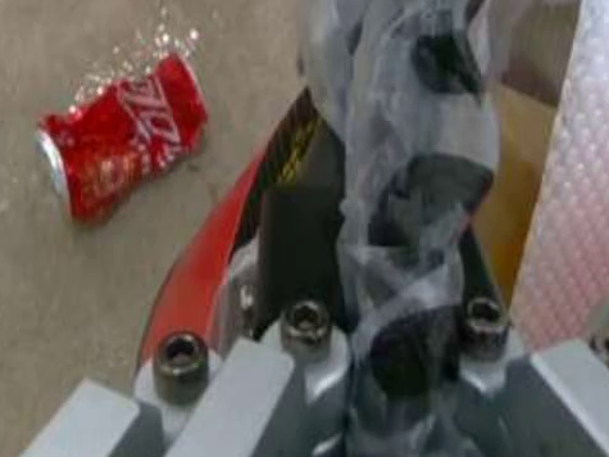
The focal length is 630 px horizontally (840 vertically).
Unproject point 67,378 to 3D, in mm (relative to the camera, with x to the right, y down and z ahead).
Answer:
(-164, 77, 438)

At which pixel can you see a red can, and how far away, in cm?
[119, 135], 46.7 cm

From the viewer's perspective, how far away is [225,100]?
1.779ft

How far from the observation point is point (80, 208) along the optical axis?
445 millimetres

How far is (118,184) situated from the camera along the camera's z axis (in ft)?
1.536

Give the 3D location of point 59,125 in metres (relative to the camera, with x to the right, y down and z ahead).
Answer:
(-0.175, -0.056, 0.444)

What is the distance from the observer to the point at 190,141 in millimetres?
499

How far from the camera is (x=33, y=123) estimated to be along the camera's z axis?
48.4 centimetres

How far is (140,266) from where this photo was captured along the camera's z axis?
477mm

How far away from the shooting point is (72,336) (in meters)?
0.447

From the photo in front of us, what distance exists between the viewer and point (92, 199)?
0.452 m
